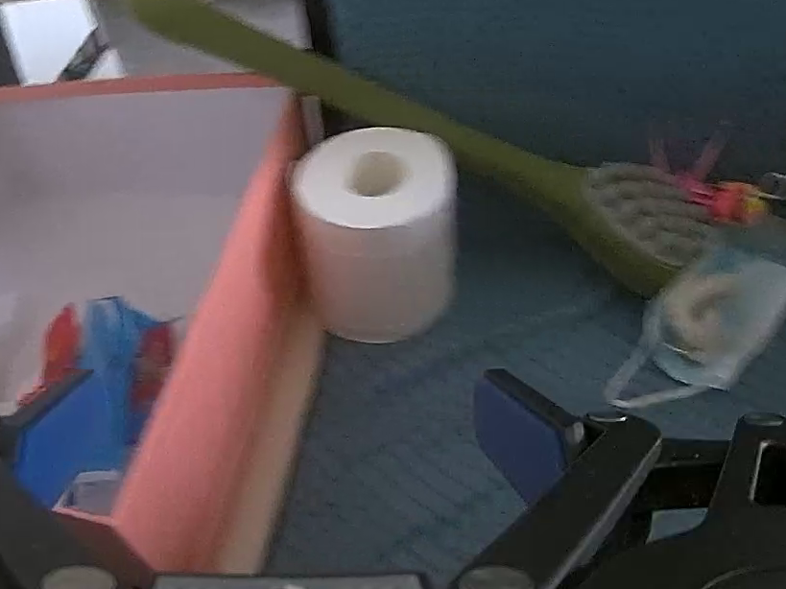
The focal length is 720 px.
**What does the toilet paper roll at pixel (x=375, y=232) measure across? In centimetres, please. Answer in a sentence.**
To fit around the toilet paper roll at pixel (x=375, y=232), the fingers should spread 9.4 centimetres.

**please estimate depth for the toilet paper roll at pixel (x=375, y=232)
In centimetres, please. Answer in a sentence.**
The estimated depth of the toilet paper roll at pixel (x=375, y=232) from the camera is 39.1 centimetres.

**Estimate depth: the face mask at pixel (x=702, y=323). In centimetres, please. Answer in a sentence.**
The depth of the face mask at pixel (x=702, y=323) is 37.9 centimetres.

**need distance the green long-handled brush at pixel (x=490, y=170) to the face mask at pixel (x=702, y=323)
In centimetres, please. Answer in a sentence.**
The segment joining the green long-handled brush at pixel (x=490, y=170) and the face mask at pixel (x=702, y=323) has a length of 16.9 centimetres.

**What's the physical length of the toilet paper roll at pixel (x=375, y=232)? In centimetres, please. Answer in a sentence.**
The true length of the toilet paper roll at pixel (x=375, y=232), not its pixel size, is 13.7 centimetres.

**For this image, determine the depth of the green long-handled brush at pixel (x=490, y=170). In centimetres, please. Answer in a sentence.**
The green long-handled brush at pixel (x=490, y=170) lies at roughly 44.8 centimetres from the camera.

